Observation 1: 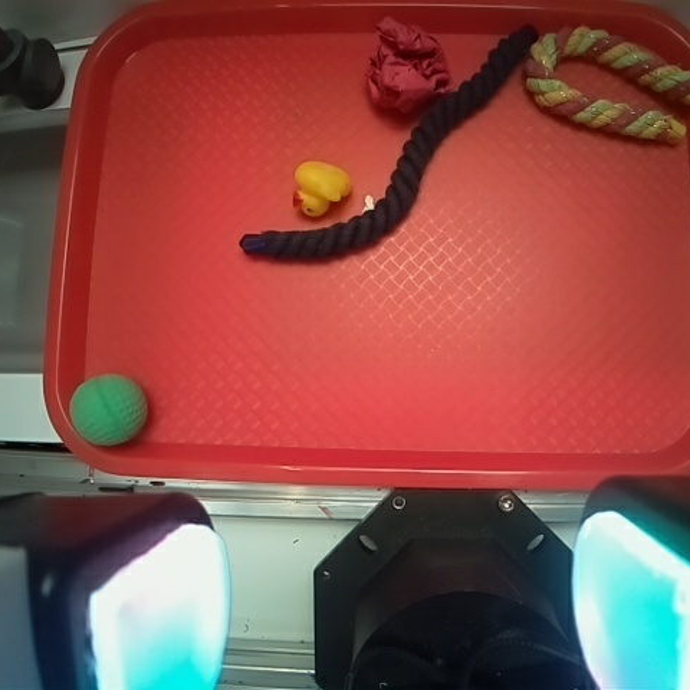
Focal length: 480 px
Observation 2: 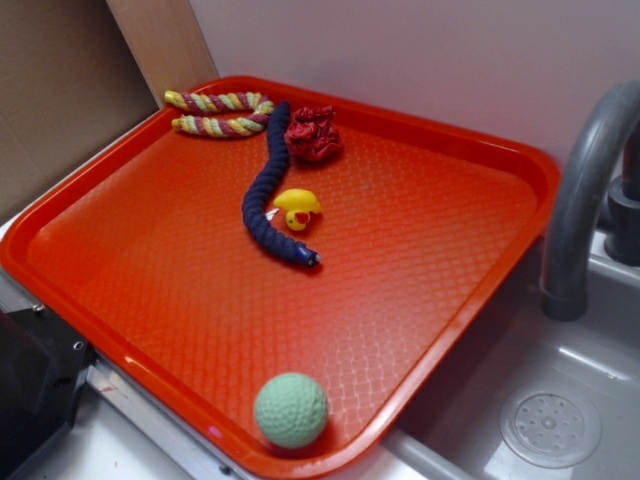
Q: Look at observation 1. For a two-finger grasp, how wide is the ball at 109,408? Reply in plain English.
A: Roughly 4.5 cm.
